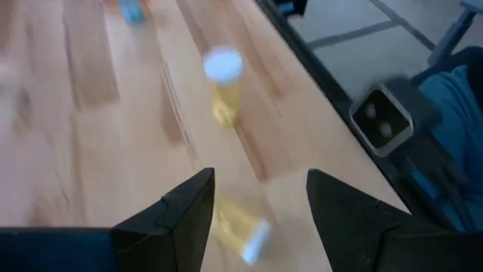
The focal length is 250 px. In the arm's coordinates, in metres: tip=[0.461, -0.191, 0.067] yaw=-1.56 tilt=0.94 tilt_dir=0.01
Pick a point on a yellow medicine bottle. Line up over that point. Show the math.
Yellow medicine bottle: at (235, 225)
Spot straight below the gripper: (257, 223)
Error right in the image ≈ -0.015 m
Error up in the image ≈ 0.000 m
Image right, in the arm's axes = (cos(yaw), sin(yaw)) = (cos(-1.56), sin(-1.56)) = (0.011, -1.000)
Image up, in the arm's axes = (-sin(yaw), cos(yaw)) = (1.000, 0.011)
Move = error right × image right + error up × image up = -0.015 × (0.011, -1.000) + 0.000 × (1.000, 0.011) = (0.000, 0.015) m
Target = tip + move = (0.461, -0.191) + (0.000, 0.015) = (0.461, -0.176) m
Length of the move = √(0.000² + 0.015²) = 0.015 m
Lined up before the move (within 0.02 m)? 0.015 < 0.02, so yes
